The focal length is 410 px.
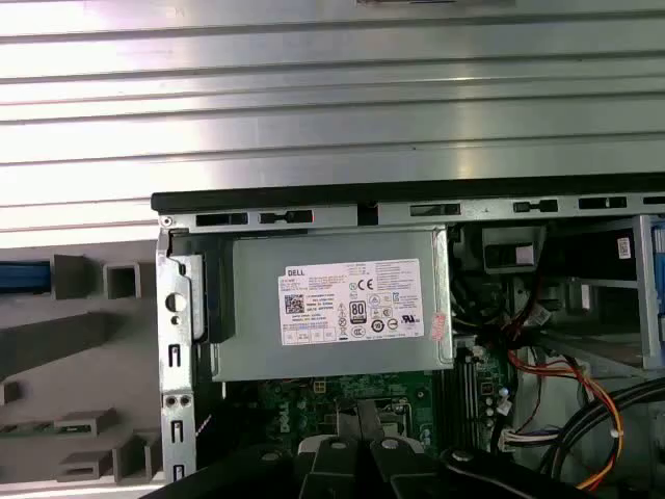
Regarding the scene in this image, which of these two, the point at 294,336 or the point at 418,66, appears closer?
the point at 294,336

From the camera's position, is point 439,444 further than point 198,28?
No

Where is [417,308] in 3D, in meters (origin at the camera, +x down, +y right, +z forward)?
(0.029, 0.046, 0.223)

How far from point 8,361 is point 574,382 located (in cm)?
42.0

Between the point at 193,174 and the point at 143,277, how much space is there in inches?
4.21

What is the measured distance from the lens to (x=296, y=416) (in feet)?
1.167

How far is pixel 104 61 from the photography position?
1.257ft

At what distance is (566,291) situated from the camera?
0.372 meters

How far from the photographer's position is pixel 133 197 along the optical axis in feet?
1.247

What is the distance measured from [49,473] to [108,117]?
326 mm

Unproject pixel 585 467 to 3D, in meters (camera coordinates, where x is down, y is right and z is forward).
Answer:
(0.193, 0.229, 0.369)

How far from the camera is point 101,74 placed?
1.256 ft

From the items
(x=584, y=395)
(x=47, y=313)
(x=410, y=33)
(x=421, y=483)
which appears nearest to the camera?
(x=421, y=483)

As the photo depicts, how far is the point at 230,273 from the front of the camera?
0.220m

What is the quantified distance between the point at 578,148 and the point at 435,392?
268 mm

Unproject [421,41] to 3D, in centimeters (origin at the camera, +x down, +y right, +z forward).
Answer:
(-20.5, 8.5, 39.2)

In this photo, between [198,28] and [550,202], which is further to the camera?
[198,28]

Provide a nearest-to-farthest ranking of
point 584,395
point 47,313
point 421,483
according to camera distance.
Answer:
point 421,483, point 584,395, point 47,313

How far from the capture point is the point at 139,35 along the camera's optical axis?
0.385m

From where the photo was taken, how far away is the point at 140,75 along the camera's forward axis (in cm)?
38.4

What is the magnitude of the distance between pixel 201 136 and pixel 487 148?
0.890ft

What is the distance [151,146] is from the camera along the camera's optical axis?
382mm

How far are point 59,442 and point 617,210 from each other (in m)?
0.464
